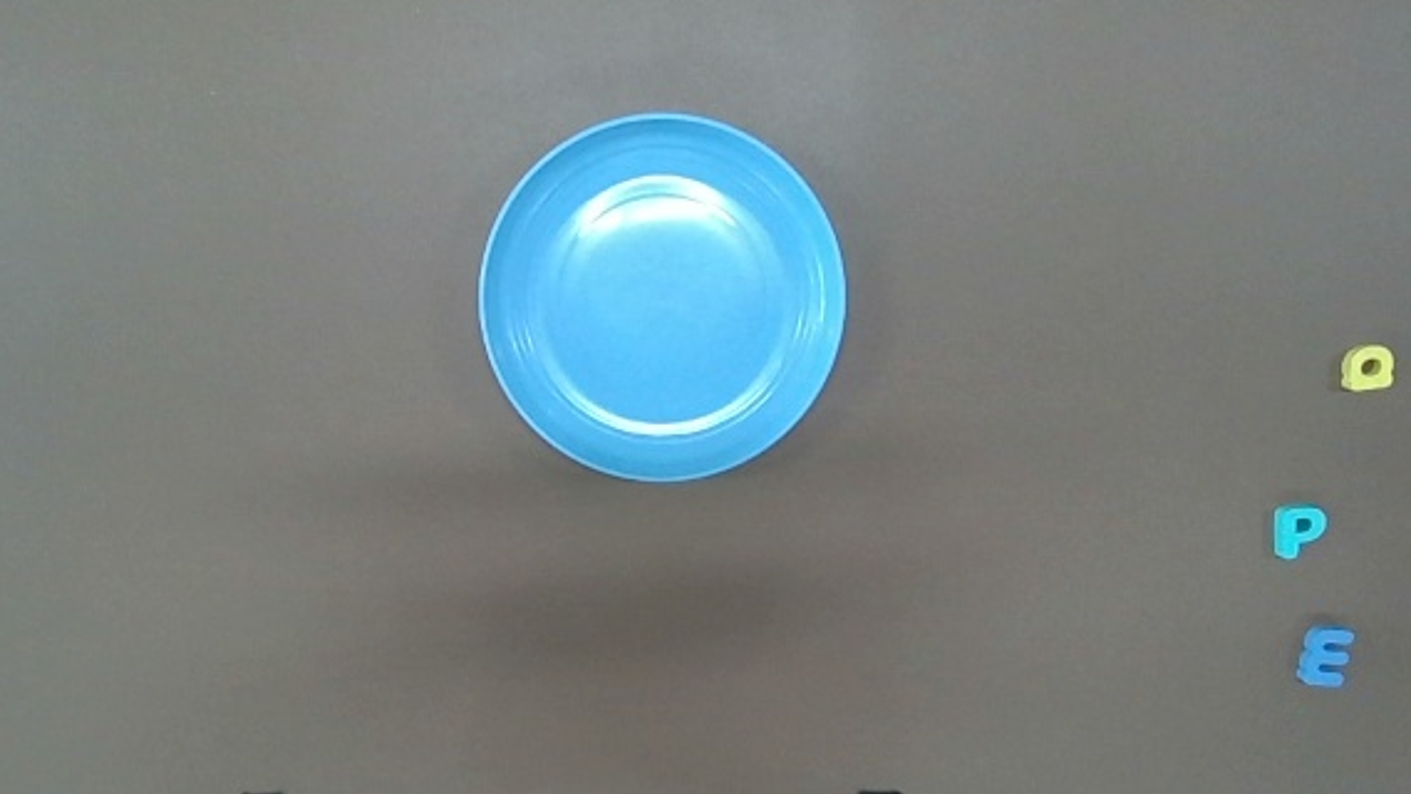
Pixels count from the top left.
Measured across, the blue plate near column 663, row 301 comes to 7.7 inches.
